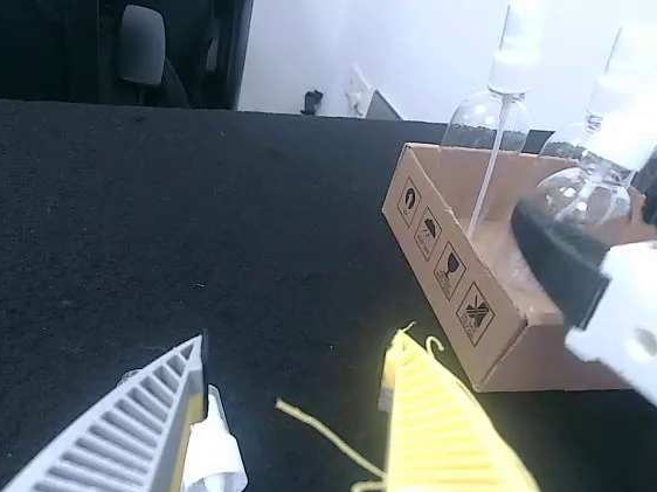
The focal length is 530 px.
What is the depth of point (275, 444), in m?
0.22
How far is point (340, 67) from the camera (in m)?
1.67
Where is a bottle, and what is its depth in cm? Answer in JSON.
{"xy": [491, 122], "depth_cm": 29.9}
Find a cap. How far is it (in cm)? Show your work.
Pixel: (514, 67)
Opposite edges: (501, 43), (539, 50)
Size in the image = √((539 - 501)² + (50 - 43)²) = 39 px
Actual size ≈ 1.9 cm
Depth = focal length × actual size / size in the image = 530 × 1.9 / 39 = 25.8 cm
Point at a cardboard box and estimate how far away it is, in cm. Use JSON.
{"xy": [505, 332], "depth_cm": 24.2}
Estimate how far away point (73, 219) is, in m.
0.31
